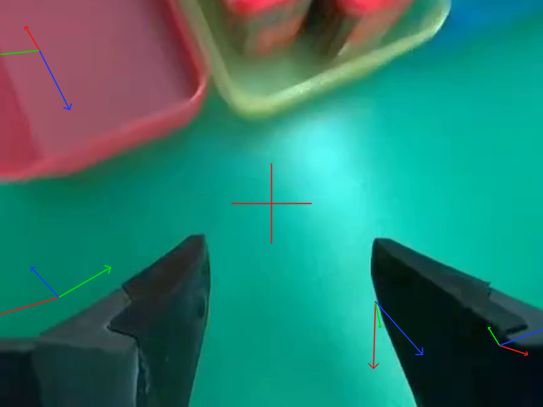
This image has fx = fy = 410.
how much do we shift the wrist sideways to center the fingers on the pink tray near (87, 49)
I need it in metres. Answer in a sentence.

In the left-right direction, the pink tray near (87, 49) is displaced from the claw by 0.124 m to the left.

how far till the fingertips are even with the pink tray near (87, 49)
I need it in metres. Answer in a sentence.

To be level with the pink tray near (87, 49), the gripper must still advance 0.192 m.

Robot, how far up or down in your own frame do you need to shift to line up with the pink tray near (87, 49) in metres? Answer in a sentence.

Viewed through the wrist-mounted camera, the pink tray near (87, 49) is displaced vertically from the gripper's boresight by 0.044 m up.

